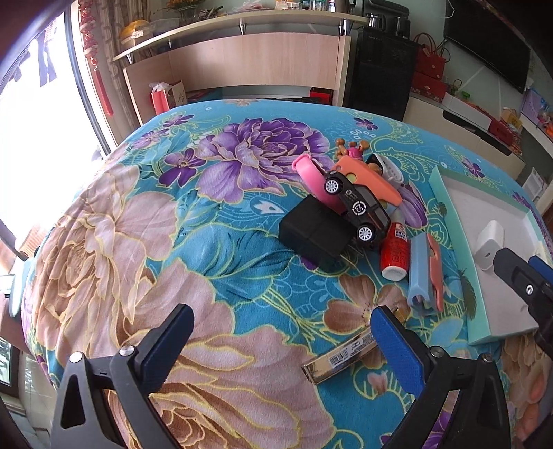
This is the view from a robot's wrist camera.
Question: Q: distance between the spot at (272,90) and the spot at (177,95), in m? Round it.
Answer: 0.68

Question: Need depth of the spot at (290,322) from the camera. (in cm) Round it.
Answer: 14

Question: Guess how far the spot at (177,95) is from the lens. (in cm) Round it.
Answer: 96

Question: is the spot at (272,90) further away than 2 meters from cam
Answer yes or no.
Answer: no

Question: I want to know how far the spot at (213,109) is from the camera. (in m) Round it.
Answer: 0.36

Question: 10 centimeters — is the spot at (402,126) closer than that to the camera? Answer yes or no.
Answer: no

